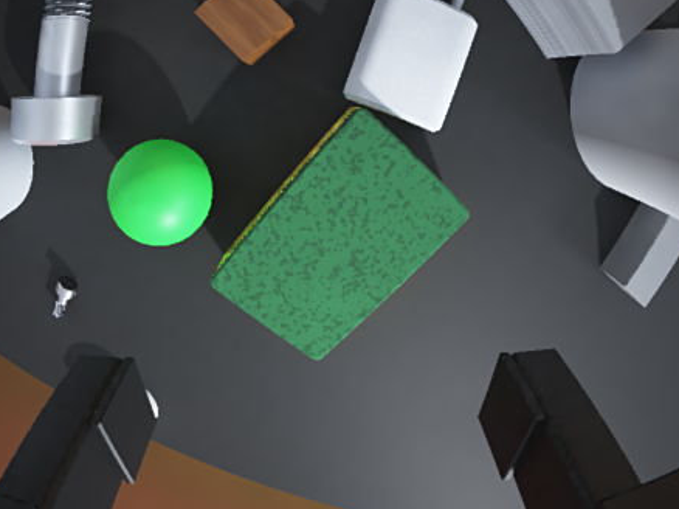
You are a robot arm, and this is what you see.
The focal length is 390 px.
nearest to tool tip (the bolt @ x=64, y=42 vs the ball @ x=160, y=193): ball
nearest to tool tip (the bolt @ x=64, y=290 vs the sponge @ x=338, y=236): sponge
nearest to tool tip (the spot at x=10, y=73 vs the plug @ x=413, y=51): plug @ x=413, y=51
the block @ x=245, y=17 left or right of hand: left
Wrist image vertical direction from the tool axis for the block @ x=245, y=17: up
